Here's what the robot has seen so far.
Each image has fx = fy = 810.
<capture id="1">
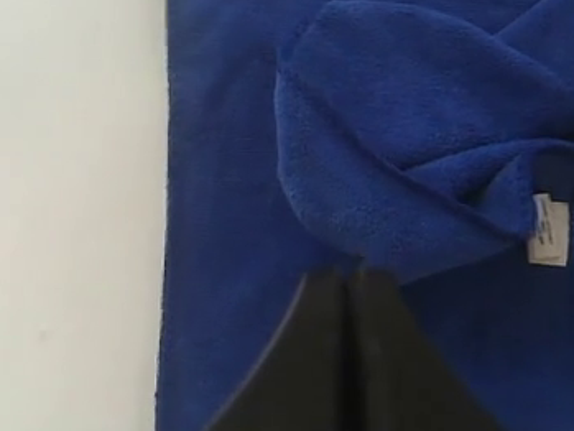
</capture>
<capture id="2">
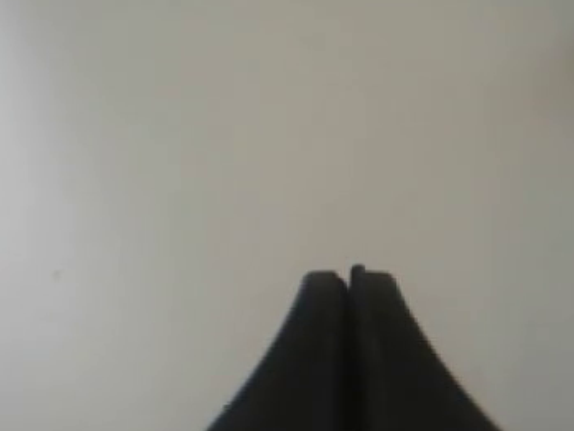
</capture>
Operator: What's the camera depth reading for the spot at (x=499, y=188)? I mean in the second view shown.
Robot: 29.6cm
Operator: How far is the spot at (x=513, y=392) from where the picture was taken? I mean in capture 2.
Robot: 24.3cm
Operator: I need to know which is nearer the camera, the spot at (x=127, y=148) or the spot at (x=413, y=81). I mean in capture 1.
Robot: the spot at (x=413, y=81)
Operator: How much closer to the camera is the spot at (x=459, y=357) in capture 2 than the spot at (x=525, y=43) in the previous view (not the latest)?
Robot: 5.5cm
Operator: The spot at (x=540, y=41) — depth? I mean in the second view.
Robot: 34.9cm
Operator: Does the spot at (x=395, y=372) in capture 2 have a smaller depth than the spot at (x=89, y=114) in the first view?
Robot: yes
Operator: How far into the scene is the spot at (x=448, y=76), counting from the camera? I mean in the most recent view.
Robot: 34.0cm
